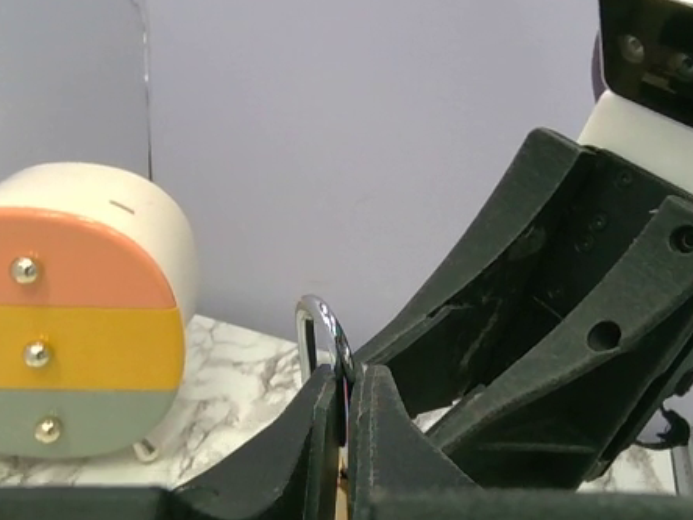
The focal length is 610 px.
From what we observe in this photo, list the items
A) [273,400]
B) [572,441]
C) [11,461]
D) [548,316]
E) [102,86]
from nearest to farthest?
[572,441]
[548,316]
[11,461]
[273,400]
[102,86]

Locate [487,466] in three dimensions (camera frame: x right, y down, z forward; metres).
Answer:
(0.040, 0.058, 0.166)

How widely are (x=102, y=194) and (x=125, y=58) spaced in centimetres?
31.5

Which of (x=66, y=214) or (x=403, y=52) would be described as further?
(x=403, y=52)

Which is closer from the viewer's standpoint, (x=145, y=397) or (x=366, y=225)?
(x=145, y=397)

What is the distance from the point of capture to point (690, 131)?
17.8cm

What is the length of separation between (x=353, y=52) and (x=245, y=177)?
221mm

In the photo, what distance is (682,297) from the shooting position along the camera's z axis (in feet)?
0.50

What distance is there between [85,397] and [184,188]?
0.40 m

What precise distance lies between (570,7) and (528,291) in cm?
53.4

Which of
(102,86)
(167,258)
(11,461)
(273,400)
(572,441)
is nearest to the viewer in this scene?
(572,441)

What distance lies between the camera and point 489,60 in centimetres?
67.7

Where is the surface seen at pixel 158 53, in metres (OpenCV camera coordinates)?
(-0.244, -0.267, 0.827)

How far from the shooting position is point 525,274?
0.20 m

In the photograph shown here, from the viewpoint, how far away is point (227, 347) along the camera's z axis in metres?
0.80

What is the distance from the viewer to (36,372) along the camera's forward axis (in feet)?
1.72

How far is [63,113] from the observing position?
71.7 cm

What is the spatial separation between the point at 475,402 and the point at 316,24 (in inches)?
26.01

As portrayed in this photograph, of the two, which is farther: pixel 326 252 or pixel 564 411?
pixel 326 252

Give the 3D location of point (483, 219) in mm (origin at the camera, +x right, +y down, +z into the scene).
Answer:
(44, -13, 194)

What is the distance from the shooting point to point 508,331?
206mm

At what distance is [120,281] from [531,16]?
486mm

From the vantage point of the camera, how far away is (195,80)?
819 mm
